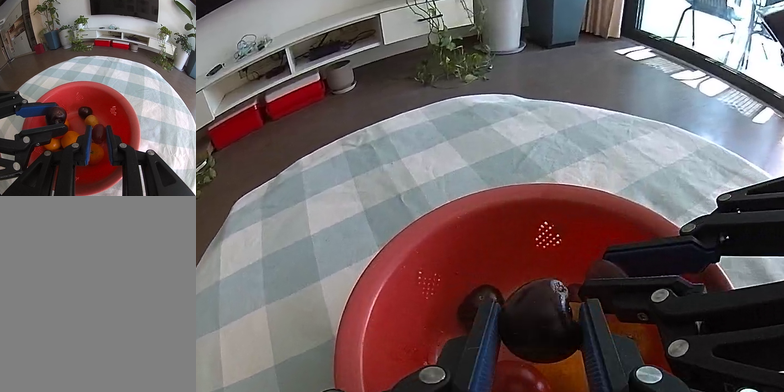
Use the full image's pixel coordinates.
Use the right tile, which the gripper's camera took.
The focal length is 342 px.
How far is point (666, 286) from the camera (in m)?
0.123
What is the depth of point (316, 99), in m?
1.473
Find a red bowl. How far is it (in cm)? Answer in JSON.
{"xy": [395, 288], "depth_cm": 16.5}
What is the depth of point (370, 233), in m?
0.253
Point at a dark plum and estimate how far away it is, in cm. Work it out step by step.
Location: (541, 328)
Edge pixels: (524, 284), (550, 364)
Apparent size = sqrt((550 - 524)^2 + (364 - 284)^2) = 84 px
Physical size: about 2.9 cm
Depth = focal length * physical size / apparent size = 342 * 2.9 / 84 = 11.8 cm
